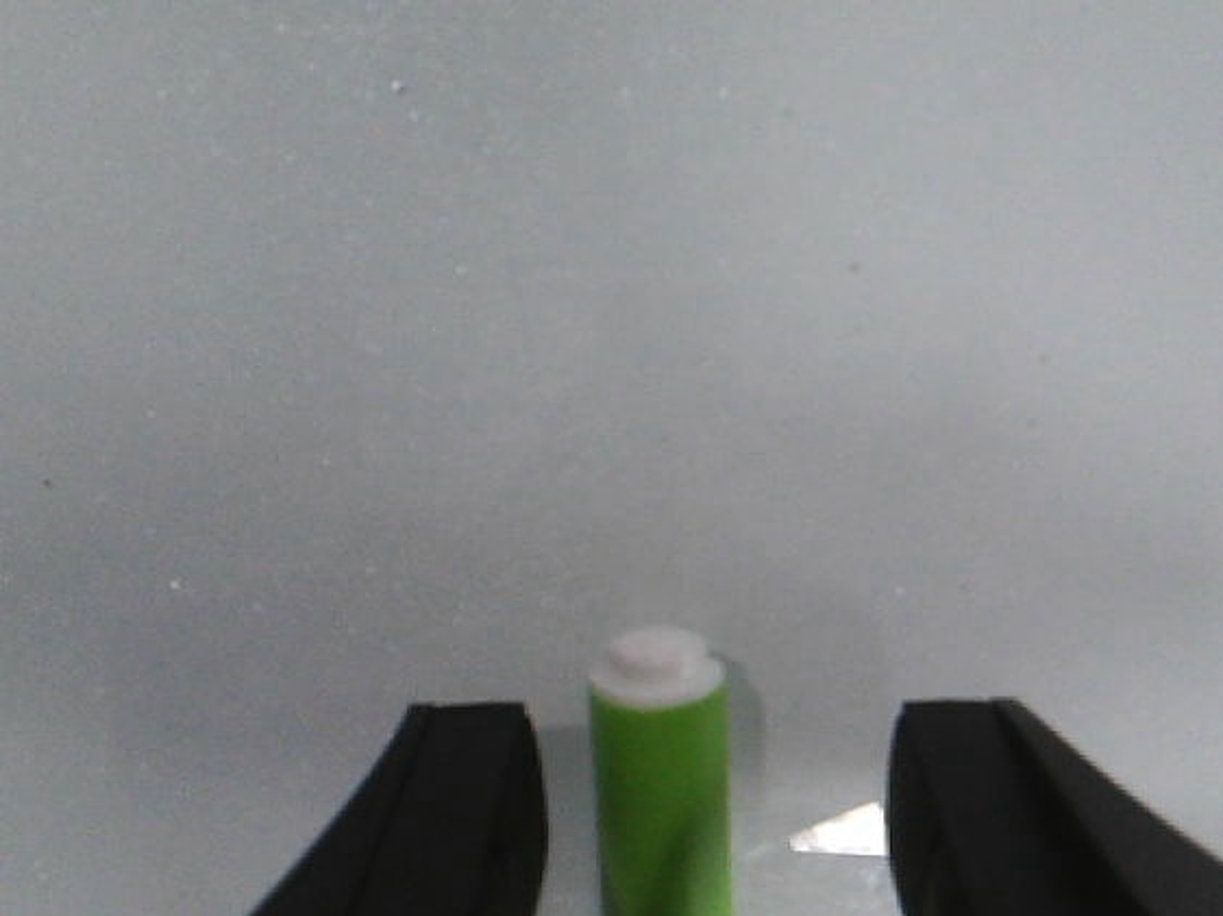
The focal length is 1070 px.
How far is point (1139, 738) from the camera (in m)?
0.133
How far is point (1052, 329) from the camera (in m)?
0.126
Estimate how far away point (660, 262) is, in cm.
12.5
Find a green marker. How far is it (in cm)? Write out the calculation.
Location: (660, 701)
Endpoints: (599, 837), (727, 833)
Apparent size = sqrt((727 - 599)^2 + (837 - 833)^2) = 128 px
Actual size: about 1.5 cm
Distance from the camera = focal length * actual size / apparent size = 1070 * 1.5 / 128 = 12.5 cm
